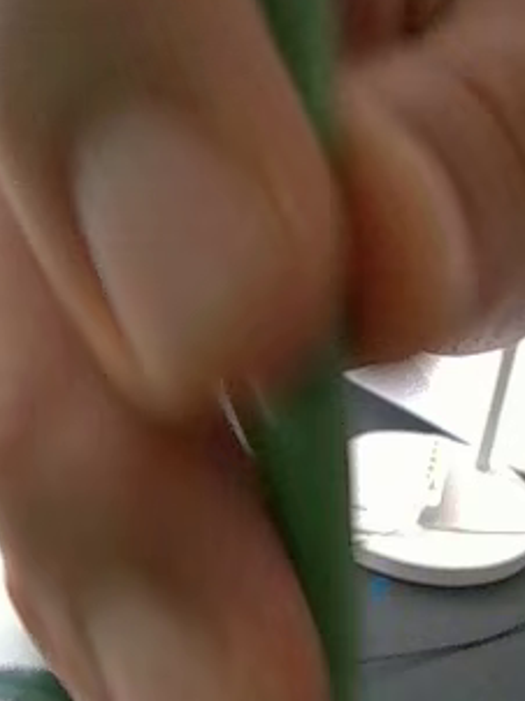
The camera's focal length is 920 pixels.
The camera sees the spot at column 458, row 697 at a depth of 1.5m.
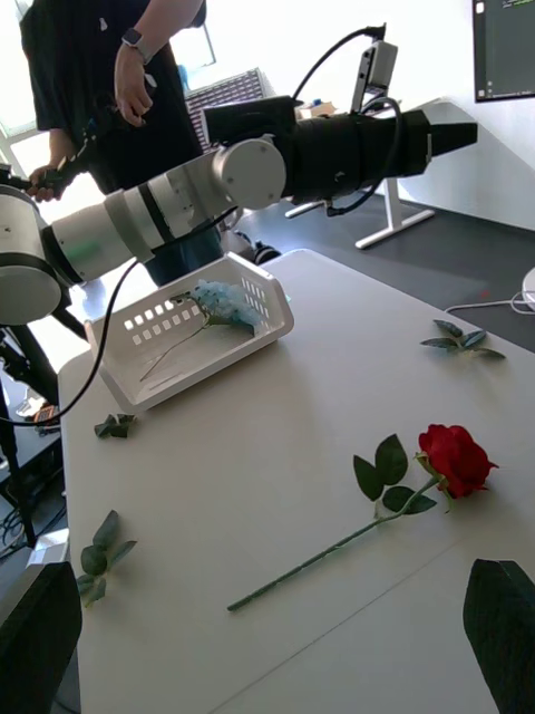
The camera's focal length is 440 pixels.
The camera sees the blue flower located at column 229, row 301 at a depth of 0.9m.
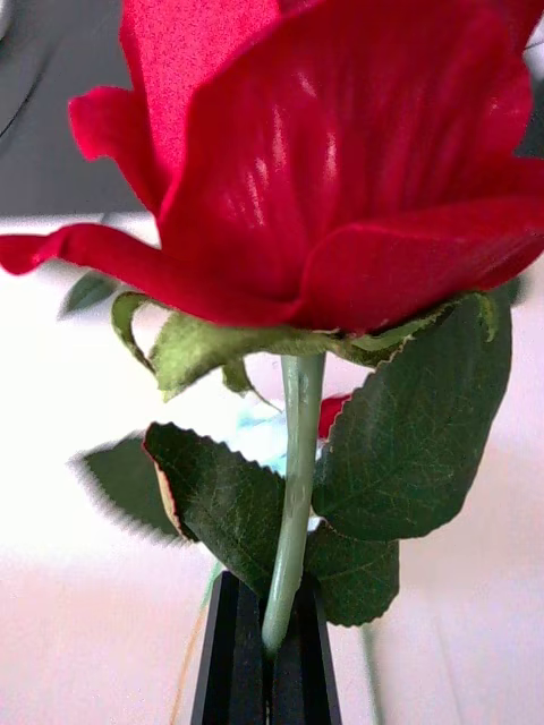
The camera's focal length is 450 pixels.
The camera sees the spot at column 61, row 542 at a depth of 0.4m.
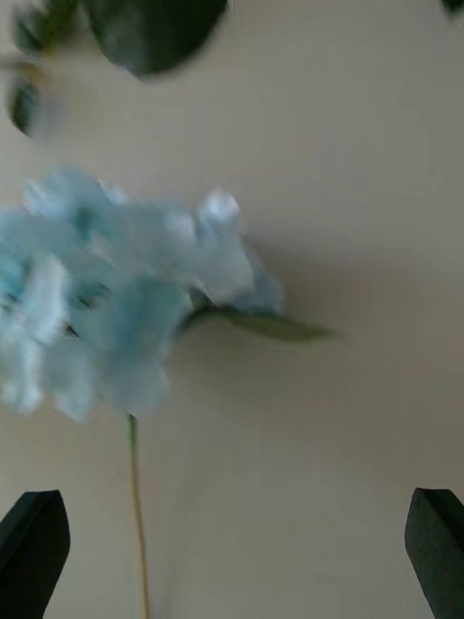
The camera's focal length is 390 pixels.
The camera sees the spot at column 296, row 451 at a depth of 0.2m.
